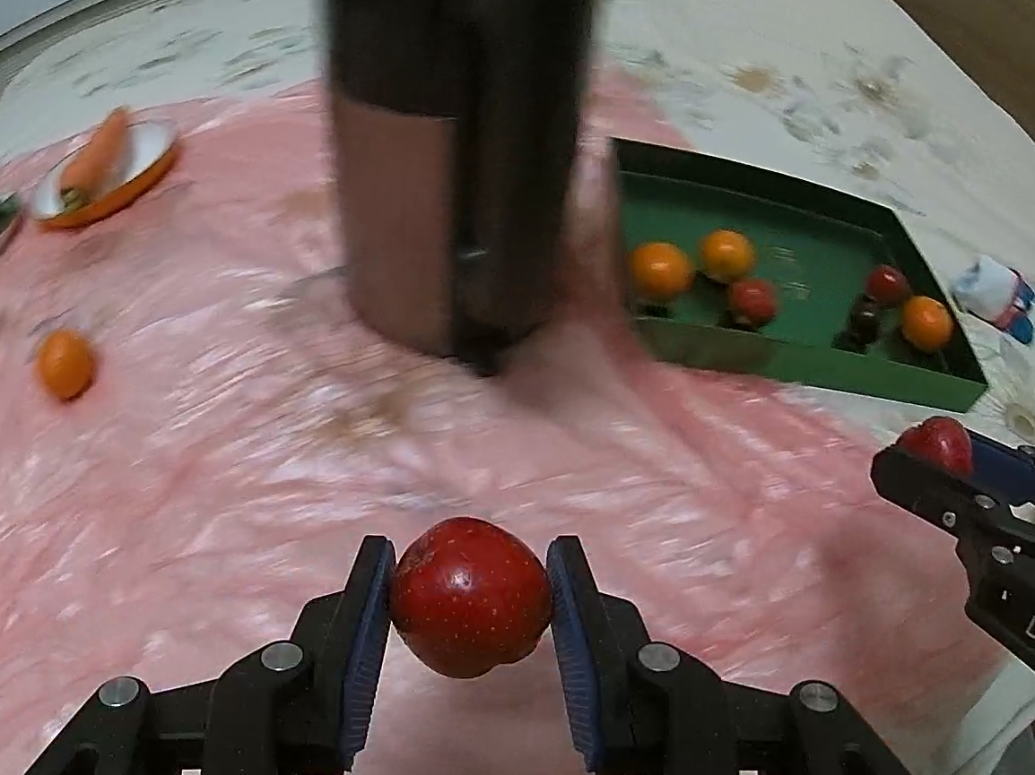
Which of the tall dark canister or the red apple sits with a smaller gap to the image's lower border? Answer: the red apple
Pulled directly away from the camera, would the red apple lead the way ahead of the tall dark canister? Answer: no
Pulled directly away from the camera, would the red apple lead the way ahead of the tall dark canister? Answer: no
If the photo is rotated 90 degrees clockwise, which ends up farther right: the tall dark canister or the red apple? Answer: the tall dark canister
